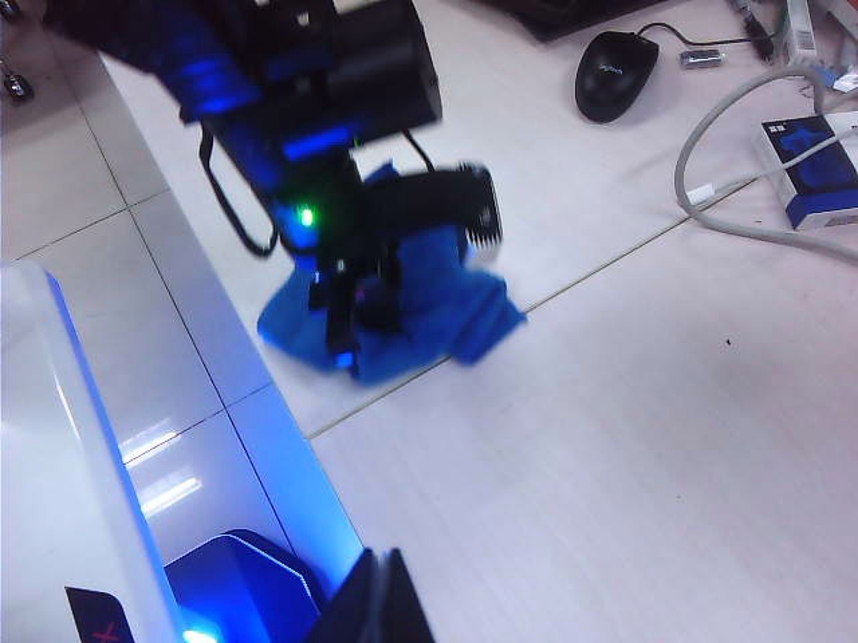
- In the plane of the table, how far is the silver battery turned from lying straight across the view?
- Approximately 3 degrees.
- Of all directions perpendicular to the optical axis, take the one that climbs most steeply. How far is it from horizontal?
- Approximately 28 degrees.
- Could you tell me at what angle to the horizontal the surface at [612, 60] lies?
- Approximately 10 degrees.
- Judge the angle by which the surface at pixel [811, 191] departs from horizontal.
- Approximately 5 degrees.
